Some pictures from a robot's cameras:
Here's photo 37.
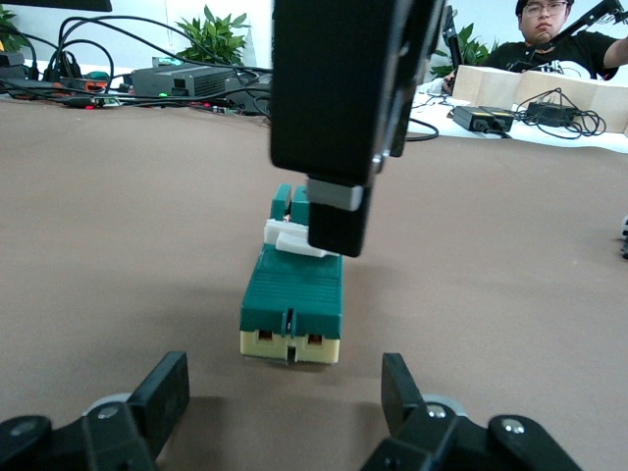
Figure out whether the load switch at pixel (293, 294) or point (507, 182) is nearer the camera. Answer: The load switch at pixel (293, 294)
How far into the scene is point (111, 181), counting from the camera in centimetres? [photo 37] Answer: Approx. 35 centimeters
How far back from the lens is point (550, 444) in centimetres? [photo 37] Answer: Approx. 10 centimeters
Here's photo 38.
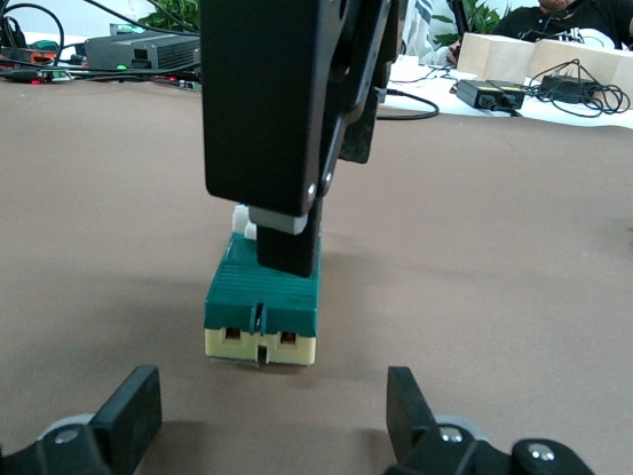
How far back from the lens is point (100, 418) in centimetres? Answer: Approx. 12 centimeters
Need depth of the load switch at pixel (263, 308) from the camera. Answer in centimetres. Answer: Approx. 17 centimeters
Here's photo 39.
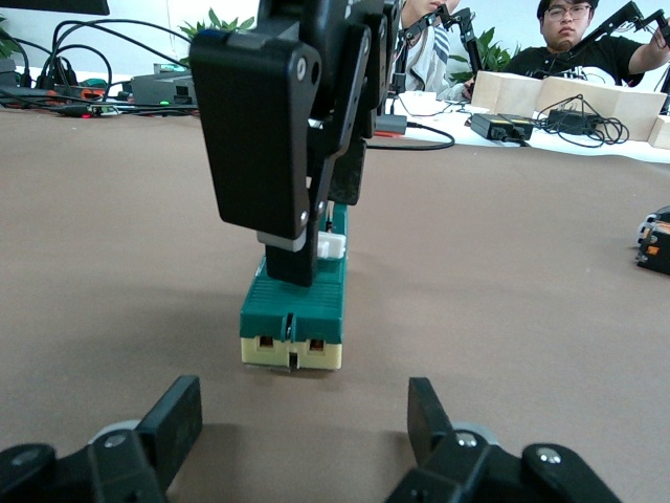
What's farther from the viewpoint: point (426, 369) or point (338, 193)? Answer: Point (338, 193)
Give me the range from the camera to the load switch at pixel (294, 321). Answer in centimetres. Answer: Approx. 17 centimeters
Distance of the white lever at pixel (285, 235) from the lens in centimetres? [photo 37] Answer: Approx. 18 centimeters
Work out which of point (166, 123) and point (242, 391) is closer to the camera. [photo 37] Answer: Point (242, 391)
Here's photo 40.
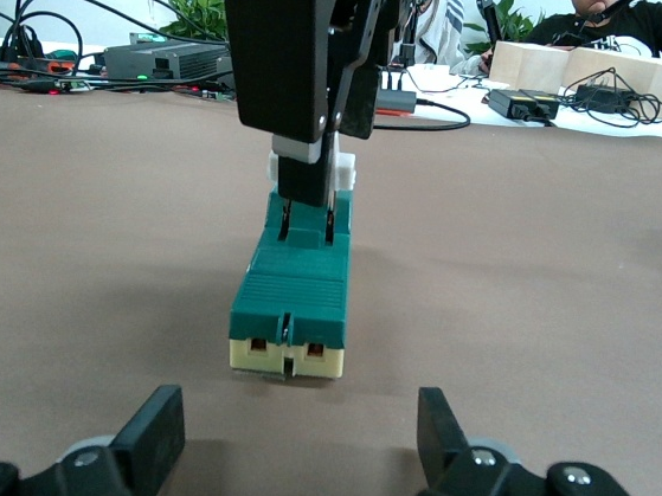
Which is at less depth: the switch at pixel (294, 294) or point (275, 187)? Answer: The switch at pixel (294, 294)
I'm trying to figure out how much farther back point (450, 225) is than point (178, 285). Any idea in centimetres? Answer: Approx. 9 centimeters
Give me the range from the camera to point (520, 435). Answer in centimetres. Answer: Approx. 16 centimeters
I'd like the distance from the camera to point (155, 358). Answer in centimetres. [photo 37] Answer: Approx. 17 centimeters
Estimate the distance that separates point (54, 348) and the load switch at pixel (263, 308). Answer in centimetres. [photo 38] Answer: Approx. 9 centimeters
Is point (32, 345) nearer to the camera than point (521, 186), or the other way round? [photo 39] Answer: Point (32, 345)
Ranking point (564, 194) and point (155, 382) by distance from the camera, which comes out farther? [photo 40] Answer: Point (564, 194)
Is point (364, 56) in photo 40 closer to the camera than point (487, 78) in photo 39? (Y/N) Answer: Y
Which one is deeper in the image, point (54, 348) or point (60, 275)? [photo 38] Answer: Point (60, 275)
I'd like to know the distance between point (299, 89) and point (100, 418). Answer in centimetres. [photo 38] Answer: Approx. 10 centimeters
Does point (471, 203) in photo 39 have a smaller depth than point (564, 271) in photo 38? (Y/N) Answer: N
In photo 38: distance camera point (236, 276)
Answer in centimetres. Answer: Approx. 18 centimeters
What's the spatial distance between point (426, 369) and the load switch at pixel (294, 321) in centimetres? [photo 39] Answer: Approx. 7 centimeters
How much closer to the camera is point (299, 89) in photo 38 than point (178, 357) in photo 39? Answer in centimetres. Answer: 7 centimeters
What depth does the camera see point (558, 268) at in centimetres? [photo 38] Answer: Approx. 26 centimeters
